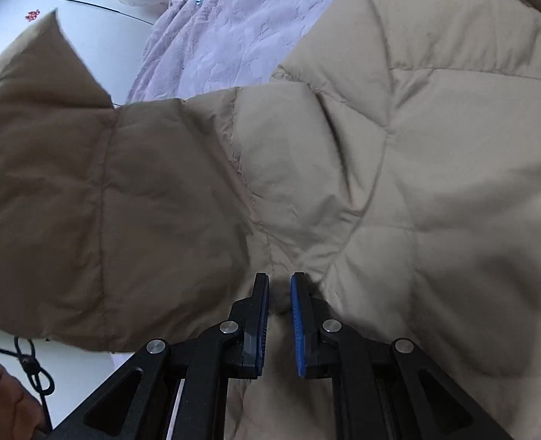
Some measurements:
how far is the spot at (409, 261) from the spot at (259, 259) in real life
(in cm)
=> Approximately 7.7 cm.
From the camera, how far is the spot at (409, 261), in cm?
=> Somewhere near 7.6 cm.
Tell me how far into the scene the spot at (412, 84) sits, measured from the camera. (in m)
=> 0.078 m from the camera.
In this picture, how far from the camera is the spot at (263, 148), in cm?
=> About 12.4 cm.
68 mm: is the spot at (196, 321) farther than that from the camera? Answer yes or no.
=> Yes.
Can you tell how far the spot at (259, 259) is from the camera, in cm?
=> Depth: 12.8 cm.
